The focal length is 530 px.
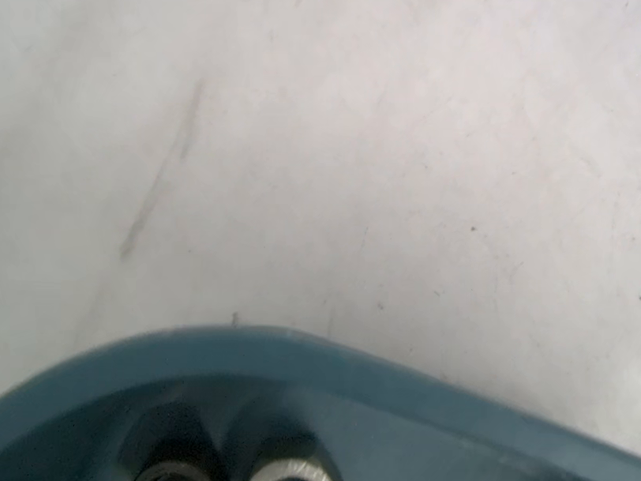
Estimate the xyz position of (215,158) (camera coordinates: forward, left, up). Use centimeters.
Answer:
(13.2, 2.4, 1.8)

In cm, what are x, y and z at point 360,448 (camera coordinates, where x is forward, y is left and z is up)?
(13.4, -1.1, -5.0)

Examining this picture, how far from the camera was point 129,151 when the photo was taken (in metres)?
0.131

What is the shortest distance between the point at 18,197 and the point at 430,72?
103 mm

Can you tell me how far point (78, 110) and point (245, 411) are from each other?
0.078m

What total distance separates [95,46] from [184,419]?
0.085 meters

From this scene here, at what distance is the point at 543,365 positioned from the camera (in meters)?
0.138

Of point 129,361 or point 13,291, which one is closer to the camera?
point 129,361

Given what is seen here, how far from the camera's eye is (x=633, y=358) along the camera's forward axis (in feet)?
0.455

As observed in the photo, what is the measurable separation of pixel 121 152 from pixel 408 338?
8.2cm

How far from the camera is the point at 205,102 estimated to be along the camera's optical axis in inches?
5.16

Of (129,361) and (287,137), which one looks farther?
(287,137)

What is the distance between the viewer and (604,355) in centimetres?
13.8

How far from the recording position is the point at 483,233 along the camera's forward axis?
0.135 metres

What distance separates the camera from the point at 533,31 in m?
0.133

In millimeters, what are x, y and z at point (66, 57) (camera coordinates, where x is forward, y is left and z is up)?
(129, 58, 40)

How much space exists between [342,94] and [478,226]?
1.84 inches

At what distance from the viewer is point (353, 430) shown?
13.4 centimetres

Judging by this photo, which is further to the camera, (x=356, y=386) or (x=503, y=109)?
(x=503, y=109)

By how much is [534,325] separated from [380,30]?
3.22 inches

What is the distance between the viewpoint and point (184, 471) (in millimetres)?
121
